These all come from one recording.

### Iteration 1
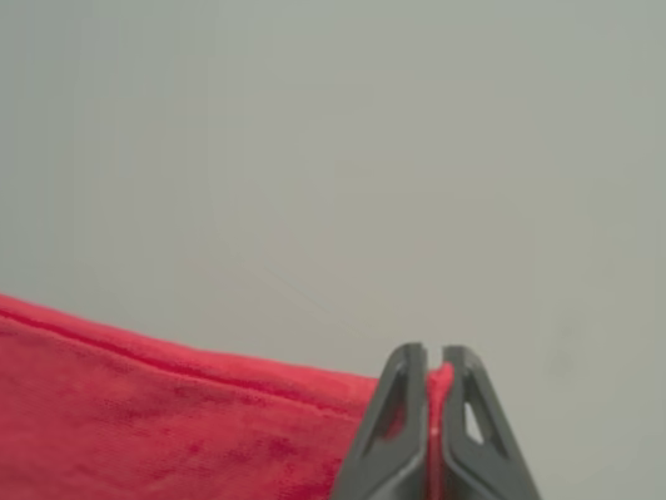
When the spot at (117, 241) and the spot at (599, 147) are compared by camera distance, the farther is the spot at (117, 241).

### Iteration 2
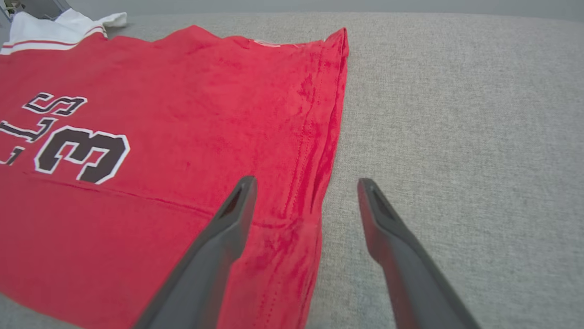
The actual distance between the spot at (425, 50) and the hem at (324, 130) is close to 131 millimetres.
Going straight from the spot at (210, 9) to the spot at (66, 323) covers 596 millimetres.
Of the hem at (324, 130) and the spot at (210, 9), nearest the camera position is the hem at (324, 130).
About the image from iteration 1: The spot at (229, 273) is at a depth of 458 millimetres.

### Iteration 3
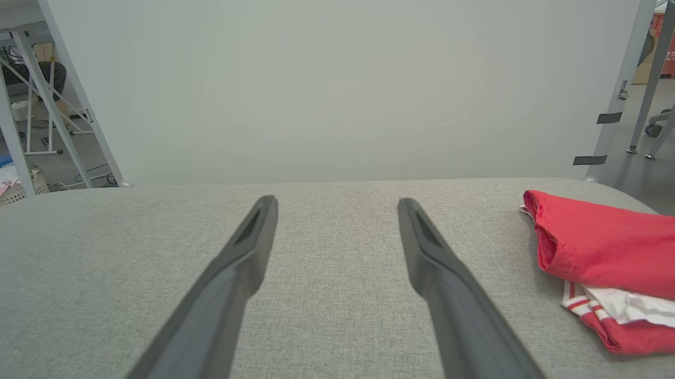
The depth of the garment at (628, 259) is 252 millimetres.
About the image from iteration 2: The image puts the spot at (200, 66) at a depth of 224 millimetres.
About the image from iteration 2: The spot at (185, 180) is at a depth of 173 millimetres.
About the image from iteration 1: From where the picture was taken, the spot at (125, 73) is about 464 millimetres away.
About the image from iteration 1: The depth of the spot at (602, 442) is 362 millimetres.
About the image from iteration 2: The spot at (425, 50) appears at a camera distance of 223 millimetres.
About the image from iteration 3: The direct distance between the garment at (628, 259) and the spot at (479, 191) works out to 189 millimetres.
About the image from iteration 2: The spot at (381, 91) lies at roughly 199 millimetres from the camera.
